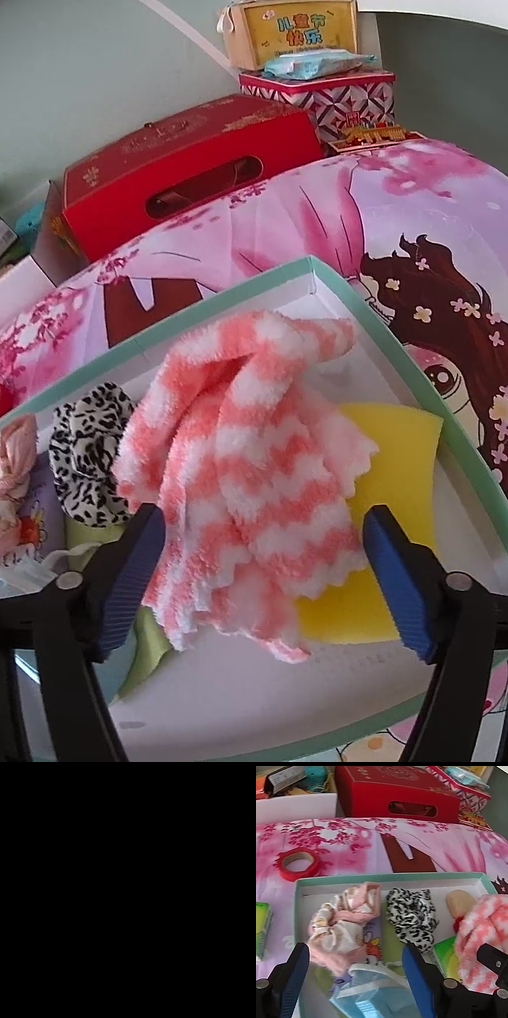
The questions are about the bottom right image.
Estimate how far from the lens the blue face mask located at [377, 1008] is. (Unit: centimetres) 13.1 centimetres, roughly.
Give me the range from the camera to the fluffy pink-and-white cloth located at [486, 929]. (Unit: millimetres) The fluffy pink-and-white cloth located at [486, 929] sits about 182 millimetres away.
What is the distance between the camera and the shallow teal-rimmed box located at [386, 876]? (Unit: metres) Its depth is about 0.240 metres.
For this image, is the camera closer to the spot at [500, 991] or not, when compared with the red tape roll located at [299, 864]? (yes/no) Yes.
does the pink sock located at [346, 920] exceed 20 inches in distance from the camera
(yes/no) No.
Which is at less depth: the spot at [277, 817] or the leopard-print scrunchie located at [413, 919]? Pretty sure it's the leopard-print scrunchie located at [413, 919].
